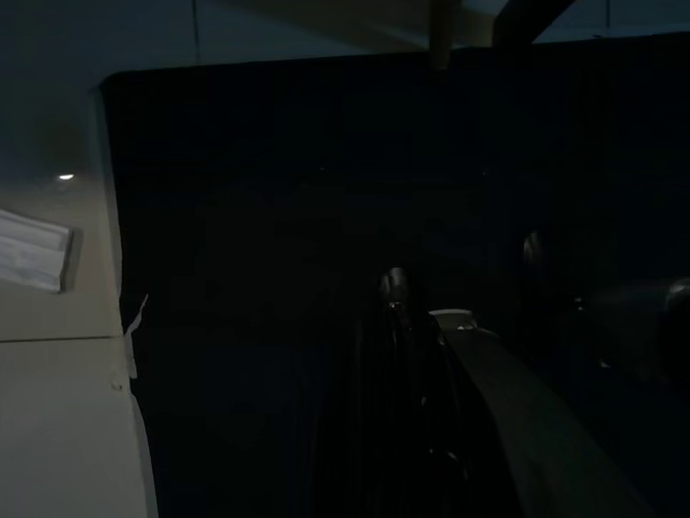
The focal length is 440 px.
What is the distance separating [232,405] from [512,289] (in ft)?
1.483

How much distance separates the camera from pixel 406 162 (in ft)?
2.051

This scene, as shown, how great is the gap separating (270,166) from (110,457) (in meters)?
0.508

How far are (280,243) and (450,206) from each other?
249 millimetres

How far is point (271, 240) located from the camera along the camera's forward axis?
2.087ft

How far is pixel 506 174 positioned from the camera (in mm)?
628

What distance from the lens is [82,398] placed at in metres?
0.663

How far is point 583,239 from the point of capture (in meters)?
0.637

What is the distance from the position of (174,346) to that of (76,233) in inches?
8.57

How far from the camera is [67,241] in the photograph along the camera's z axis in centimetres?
63.8

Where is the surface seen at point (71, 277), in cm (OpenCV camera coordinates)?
(-40.9, 2.9, 64.4)

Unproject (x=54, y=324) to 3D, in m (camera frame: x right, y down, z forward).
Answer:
(-0.440, 0.099, 0.652)

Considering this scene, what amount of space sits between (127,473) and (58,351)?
215mm

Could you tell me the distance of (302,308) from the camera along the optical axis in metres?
0.647

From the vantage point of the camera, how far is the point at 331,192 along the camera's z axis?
629 mm

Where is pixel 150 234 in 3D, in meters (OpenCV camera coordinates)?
(-0.289, -0.034, 0.637)

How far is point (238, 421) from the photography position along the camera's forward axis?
26.20 inches

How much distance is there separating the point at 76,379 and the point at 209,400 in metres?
0.205
